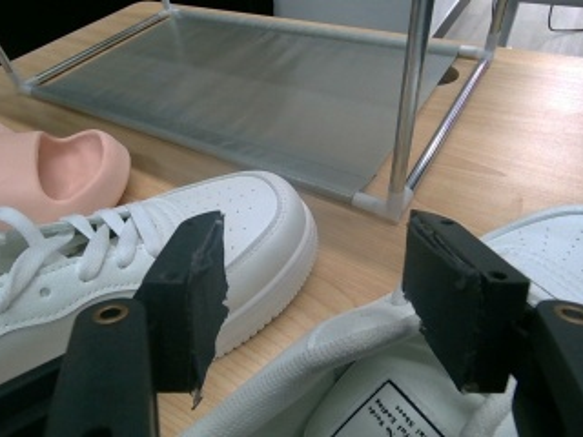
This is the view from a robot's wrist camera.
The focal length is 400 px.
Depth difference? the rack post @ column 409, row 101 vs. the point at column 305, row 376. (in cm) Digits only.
9.6

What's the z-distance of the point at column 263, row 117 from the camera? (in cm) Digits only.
38.1

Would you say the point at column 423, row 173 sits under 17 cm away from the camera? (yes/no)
no

